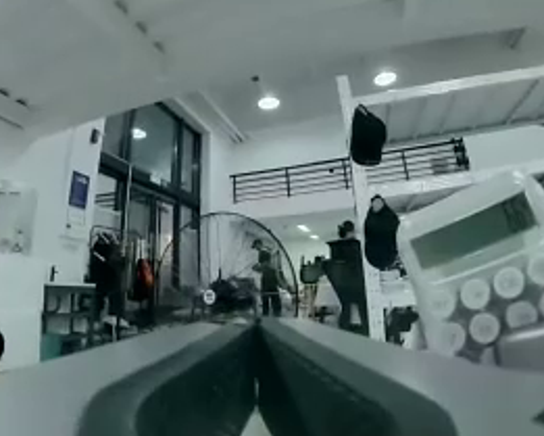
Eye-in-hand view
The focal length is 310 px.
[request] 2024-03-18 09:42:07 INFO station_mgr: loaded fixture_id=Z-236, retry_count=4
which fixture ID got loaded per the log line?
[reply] The log shows fixture ID Z-236 was loaded.
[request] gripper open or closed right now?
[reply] Closed, fingertips together.
[request] Which one is less deep in the scene, the spot at pixel column 30, row 132 or the spot at pixel column 499, row 63?
[reply] the spot at pixel column 30, row 132
[request] Depth ordering question: the spot at pixel column 367, row 128 in front of the spot at pixel column 9, row 297 relative to the camera?
[reply] yes
[request] Which is at a greater distance from the camera, the spot at pixel column 259, row 21 or the calculator at pixel column 501, row 261?
[reply] the spot at pixel column 259, row 21
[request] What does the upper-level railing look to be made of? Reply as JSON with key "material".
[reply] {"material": "metal"}
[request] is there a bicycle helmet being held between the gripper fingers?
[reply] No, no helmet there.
[request] Figure out whether the spot at pixel column 138, row 205 or the spot at pixel column 119, row 324 is nearer the camera.
[reply] the spot at pixel column 119, row 324
